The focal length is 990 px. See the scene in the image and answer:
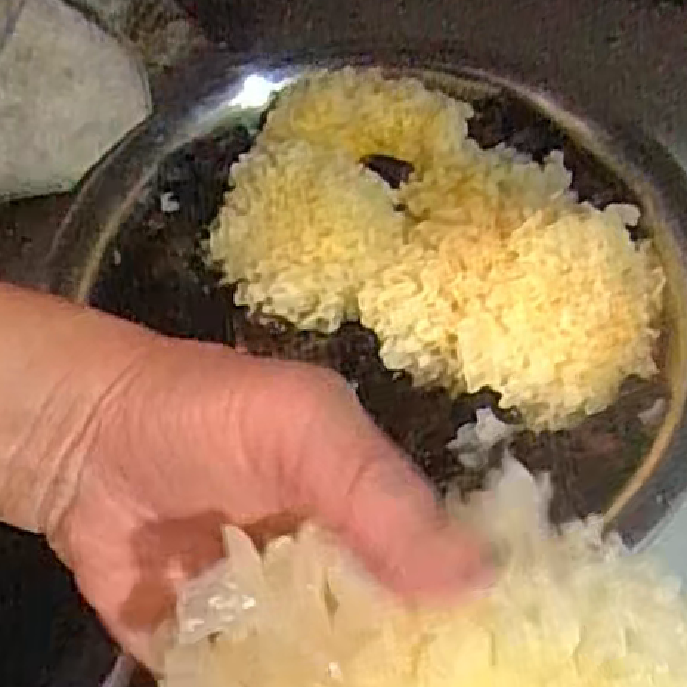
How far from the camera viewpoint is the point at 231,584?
8.21 inches

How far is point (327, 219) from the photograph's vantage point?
646 millimetres

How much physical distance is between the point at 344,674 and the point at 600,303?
0.436 meters

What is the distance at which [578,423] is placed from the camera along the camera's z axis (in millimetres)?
615

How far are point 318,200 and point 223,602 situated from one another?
46.1cm

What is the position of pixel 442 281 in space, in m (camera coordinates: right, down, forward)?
(0.063, -0.039, 0.627)

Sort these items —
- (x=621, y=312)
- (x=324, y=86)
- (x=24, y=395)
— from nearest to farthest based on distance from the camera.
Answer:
1. (x=24, y=395)
2. (x=621, y=312)
3. (x=324, y=86)

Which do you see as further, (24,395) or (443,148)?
(443,148)

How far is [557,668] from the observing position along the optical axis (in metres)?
0.205

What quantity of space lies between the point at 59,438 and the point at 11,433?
0.044ft

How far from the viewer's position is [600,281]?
602 mm

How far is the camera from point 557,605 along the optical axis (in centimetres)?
20.9

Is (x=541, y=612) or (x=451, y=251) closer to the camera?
(x=541, y=612)

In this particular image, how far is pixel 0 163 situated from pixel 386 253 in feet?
0.846

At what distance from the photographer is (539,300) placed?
591mm

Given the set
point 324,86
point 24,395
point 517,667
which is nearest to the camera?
point 517,667

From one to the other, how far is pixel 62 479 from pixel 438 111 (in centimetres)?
48.3

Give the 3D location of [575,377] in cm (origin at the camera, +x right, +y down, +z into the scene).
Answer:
(14.3, 2.1, 60.2)

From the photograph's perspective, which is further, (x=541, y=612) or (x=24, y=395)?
(x=24, y=395)

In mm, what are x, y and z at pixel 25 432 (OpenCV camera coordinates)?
(-77, 22, 244)

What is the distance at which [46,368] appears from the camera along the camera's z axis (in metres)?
0.248

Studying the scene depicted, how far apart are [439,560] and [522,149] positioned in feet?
1.707

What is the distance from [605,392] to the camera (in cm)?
60.7
